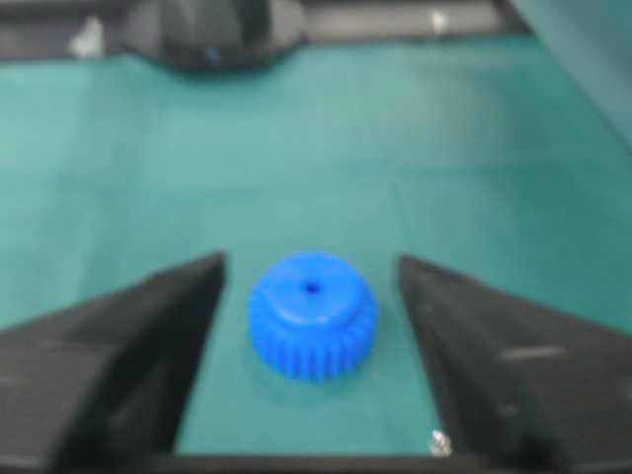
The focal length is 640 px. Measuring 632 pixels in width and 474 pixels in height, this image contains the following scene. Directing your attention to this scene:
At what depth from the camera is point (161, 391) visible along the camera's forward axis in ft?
0.406

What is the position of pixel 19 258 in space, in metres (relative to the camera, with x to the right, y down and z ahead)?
(-0.213, 0.009, 0.467)

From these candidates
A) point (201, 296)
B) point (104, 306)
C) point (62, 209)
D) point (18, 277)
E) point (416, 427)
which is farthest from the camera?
point (62, 209)

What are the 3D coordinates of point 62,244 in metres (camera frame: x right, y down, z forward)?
(-0.186, -0.002, 0.478)

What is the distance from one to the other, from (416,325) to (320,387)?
0.256 metres

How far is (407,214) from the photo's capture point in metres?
0.508

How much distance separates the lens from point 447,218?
1.658ft

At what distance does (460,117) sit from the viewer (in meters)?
0.613

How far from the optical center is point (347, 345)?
1.251 feet

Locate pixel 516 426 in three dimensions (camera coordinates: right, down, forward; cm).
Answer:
(2.9, 2.5, 9.1)

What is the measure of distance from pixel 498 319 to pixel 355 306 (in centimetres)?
27.6

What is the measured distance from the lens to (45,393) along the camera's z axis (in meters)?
0.081

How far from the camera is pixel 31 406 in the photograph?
7.9cm

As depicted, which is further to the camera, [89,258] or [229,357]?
[89,258]

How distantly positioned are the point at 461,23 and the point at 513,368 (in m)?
0.742

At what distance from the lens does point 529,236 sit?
490mm

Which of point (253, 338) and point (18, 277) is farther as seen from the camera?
point (18, 277)

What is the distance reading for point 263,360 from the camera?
0.400 meters

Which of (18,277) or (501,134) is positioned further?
(501,134)

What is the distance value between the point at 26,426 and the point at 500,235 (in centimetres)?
45.1

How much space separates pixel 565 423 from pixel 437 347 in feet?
0.171

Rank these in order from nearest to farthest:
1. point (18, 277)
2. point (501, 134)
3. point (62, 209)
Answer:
point (18, 277) → point (62, 209) → point (501, 134)

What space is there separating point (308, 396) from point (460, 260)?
162 mm
